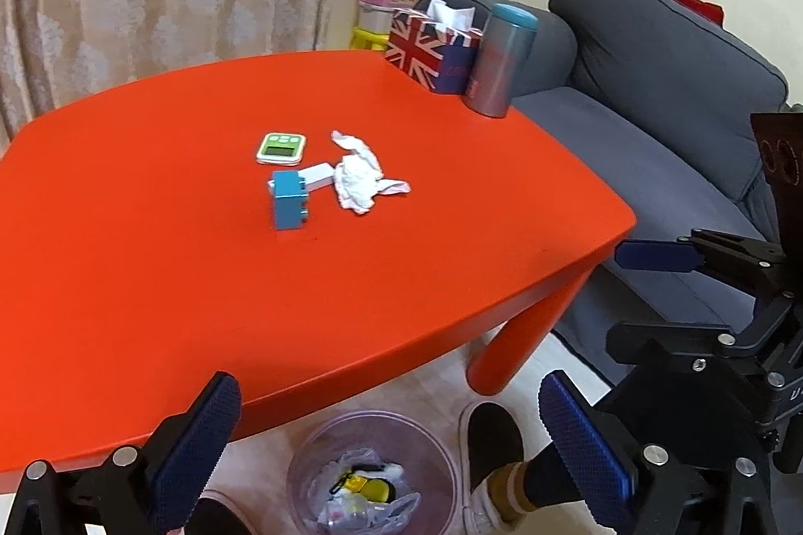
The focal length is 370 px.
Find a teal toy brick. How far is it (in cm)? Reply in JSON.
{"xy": [290, 195], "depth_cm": 24.0}
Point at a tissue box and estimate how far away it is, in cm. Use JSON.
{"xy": [434, 57], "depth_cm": 45.2}
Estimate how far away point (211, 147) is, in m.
0.31
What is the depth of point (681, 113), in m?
0.70
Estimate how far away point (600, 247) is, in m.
0.33
